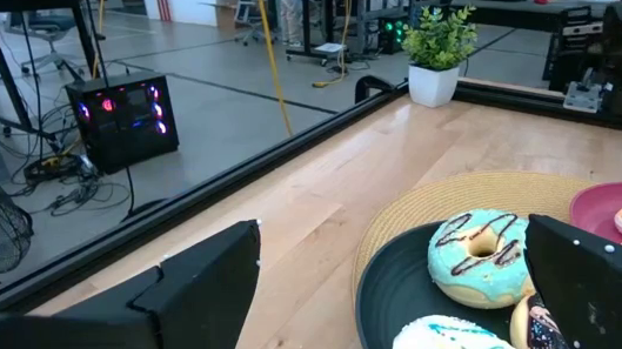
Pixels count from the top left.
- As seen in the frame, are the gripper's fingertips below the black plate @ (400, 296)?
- No
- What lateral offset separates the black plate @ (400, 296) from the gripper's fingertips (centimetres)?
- Right: 2 centimetres
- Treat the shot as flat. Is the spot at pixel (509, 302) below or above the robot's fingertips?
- Below
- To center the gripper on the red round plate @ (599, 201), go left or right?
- Right
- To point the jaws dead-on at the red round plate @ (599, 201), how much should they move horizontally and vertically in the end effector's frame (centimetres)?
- Right: 23 centimetres; down: 11 centimetres
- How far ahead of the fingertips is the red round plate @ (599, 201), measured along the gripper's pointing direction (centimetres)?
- 25 centimetres
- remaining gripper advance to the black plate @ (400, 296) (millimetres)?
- 127 millimetres
